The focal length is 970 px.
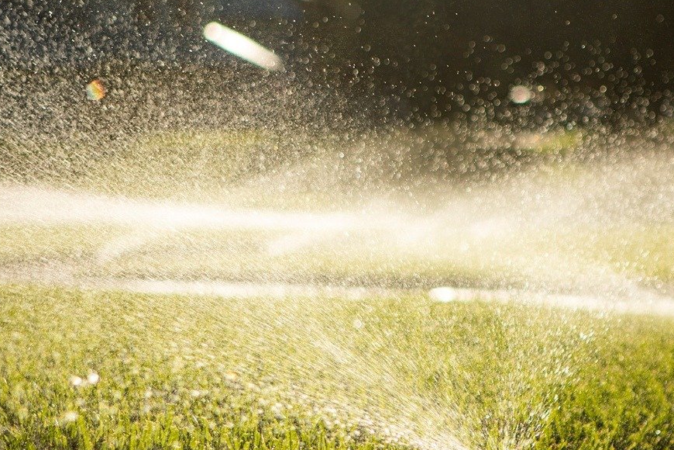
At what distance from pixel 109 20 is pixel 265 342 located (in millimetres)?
8881

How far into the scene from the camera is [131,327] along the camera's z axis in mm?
5197

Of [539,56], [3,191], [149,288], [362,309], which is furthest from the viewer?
[539,56]

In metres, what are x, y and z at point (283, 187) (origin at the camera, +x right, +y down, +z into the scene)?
(-0.63, -0.45, 11.69)

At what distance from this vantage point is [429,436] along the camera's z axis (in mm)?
3385

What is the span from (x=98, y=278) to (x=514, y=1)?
521 inches

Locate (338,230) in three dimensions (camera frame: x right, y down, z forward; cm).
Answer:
(1, 5, 994)

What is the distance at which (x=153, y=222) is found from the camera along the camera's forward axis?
10.2 meters

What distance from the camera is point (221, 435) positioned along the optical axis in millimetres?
3306

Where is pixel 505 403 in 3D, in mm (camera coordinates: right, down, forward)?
(645, 680, 3668)

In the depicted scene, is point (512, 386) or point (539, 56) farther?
point (539, 56)

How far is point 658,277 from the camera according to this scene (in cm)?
785

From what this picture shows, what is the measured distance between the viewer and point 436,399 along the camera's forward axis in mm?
3749

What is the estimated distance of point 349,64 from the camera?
10.4m

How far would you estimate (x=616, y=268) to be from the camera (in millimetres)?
8143

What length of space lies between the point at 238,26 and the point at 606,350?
9.98m

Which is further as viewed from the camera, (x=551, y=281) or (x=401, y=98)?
(x=401, y=98)

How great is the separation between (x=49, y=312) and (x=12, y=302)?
424 millimetres

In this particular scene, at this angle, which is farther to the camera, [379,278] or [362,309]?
[379,278]

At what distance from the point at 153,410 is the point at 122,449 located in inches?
18.7

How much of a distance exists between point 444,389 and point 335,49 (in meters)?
7.35

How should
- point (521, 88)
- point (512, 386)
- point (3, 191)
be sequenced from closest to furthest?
1. point (512, 386)
2. point (3, 191)
3. point (521, 88)

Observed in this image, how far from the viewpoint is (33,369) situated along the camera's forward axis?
167 inches
